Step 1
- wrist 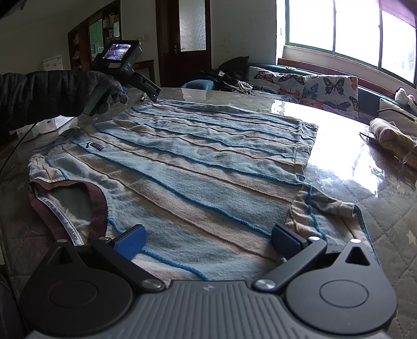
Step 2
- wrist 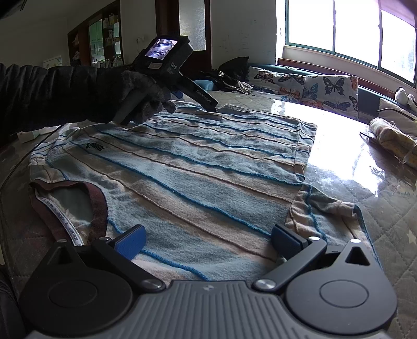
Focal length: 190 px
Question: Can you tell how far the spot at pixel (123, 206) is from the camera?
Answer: 17.6 centimetres.

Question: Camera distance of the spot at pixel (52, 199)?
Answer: 18.2 centimetres.

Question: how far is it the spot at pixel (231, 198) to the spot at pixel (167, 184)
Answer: 6.9 centimetres.

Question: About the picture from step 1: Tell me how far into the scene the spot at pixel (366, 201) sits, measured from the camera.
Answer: 17.7 centimetres.

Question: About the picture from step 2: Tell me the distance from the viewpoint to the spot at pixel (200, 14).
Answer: 195.8 centimetres.

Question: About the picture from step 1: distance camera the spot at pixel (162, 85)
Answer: 257.0 centimetres.

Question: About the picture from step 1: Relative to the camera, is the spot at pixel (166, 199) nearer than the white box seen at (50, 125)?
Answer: Yes.

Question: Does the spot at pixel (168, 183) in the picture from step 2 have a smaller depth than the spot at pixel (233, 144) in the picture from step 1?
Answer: Yes.

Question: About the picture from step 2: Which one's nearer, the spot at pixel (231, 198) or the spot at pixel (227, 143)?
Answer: The spot at pixel (231, 198).

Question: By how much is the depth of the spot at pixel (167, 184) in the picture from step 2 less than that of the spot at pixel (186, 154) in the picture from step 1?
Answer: 6.1 centimetres.

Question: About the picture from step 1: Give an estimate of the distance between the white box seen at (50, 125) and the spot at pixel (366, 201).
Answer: 71.7 centimetres.

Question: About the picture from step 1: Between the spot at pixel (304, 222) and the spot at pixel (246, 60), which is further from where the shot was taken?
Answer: The spot at pixel (246, 60).

